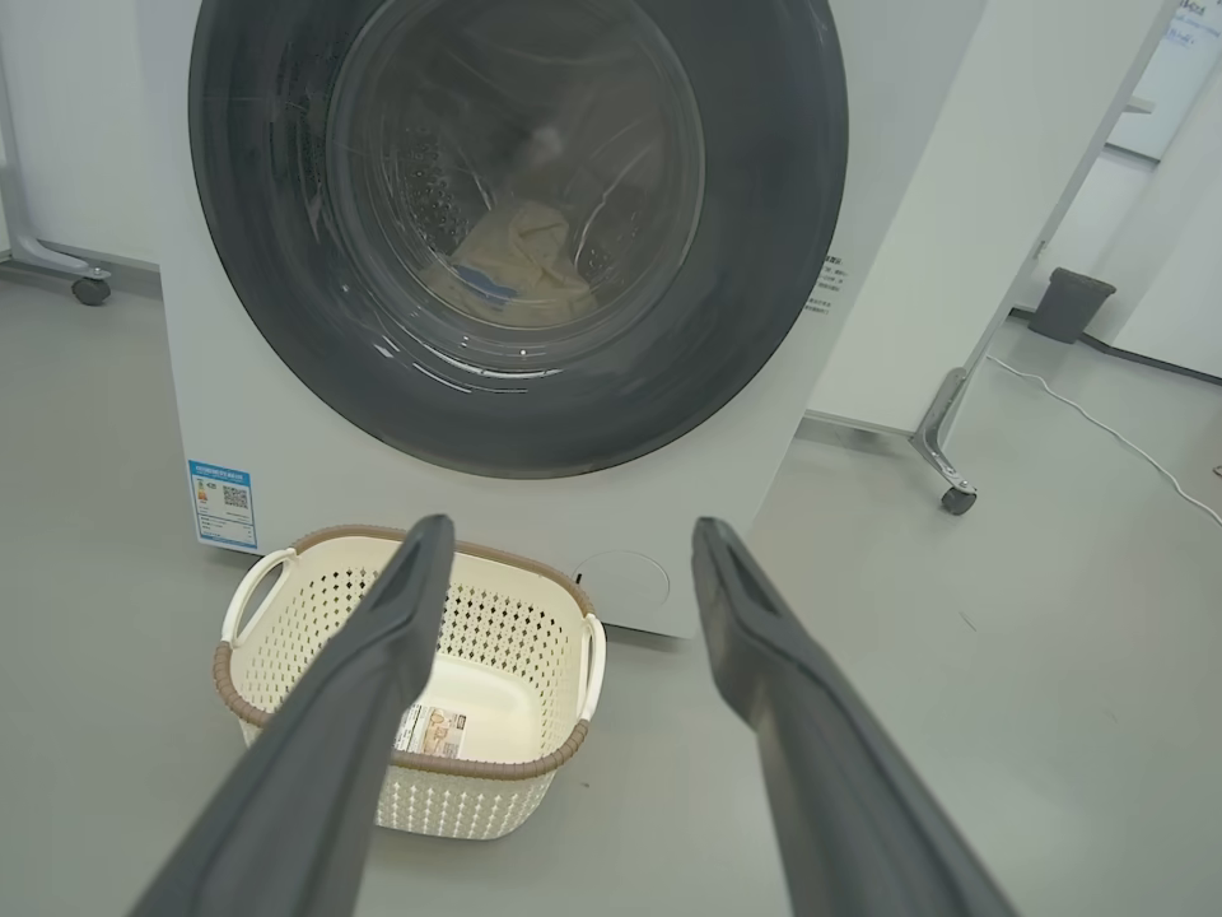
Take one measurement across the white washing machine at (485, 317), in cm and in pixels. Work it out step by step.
Physical size ≈ 57.1 cm
Edge pixels: (167, 317), (844, 317)
Apparent size = 844 - 167 = 677 px
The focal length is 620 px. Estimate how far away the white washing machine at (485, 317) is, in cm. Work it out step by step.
Distance = focal length · physical size / apparent size = 620 · 57.1 / 677 = 52.3 cm
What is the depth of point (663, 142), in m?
0.454
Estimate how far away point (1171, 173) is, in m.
2.724
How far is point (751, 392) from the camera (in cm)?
53.4
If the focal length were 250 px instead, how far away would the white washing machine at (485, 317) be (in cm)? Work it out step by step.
Distance = focal length · physical size / apparent size = 250 · 57.1 / 677 = 21.1 cm
